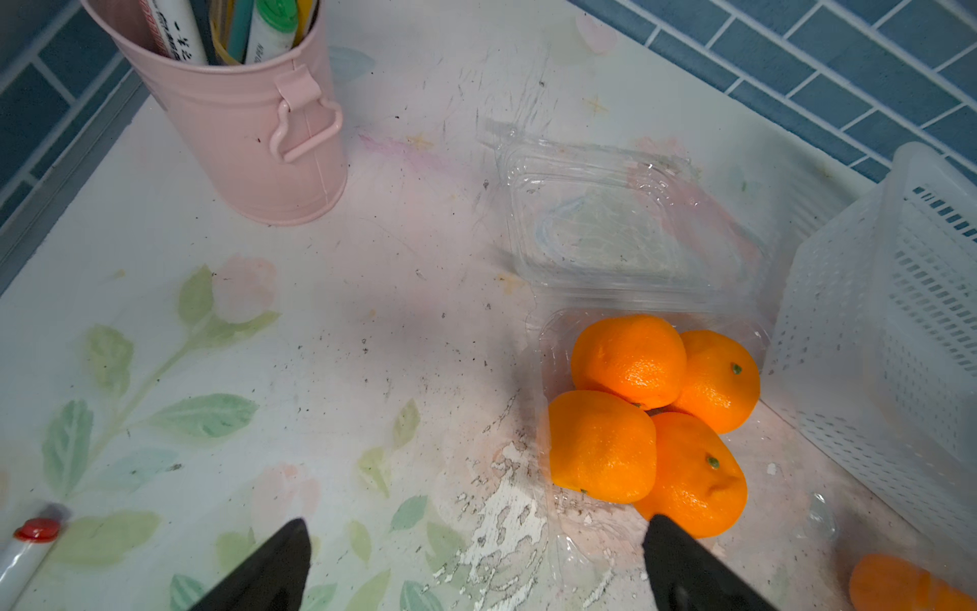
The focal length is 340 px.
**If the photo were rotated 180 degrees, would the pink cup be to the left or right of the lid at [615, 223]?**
Right

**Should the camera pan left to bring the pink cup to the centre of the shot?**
Yes

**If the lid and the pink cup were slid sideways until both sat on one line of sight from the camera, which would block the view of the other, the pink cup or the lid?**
The pink cup

